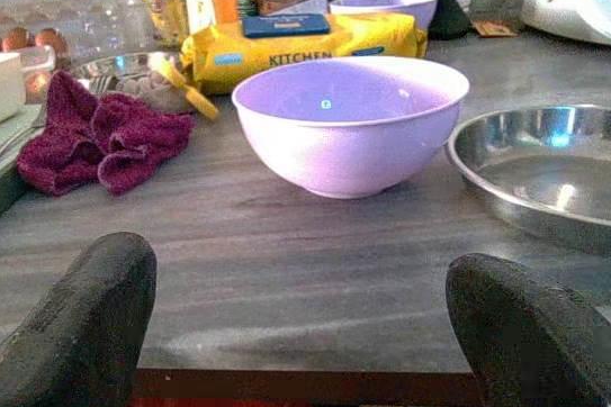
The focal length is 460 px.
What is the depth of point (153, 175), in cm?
35.2
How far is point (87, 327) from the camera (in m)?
0.067
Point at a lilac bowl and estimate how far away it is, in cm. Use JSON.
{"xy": [350, 126], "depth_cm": 22.6}
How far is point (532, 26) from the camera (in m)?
0.626
